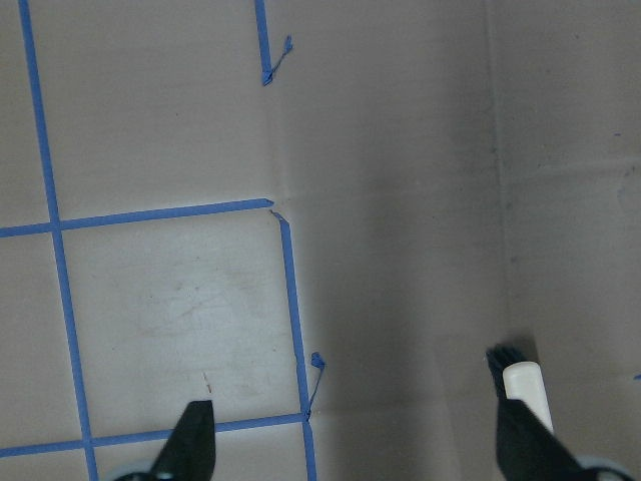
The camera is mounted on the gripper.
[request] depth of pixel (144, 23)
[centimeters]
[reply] 46.1 centimeters
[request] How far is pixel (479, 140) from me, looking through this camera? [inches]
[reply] 19.3 inches
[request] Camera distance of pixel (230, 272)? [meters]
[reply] 0.491 meters
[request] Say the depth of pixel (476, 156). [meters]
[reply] 0.492 meters
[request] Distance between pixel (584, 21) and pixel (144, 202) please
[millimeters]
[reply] 491 millimeters
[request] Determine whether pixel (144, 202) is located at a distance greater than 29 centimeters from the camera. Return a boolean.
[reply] True
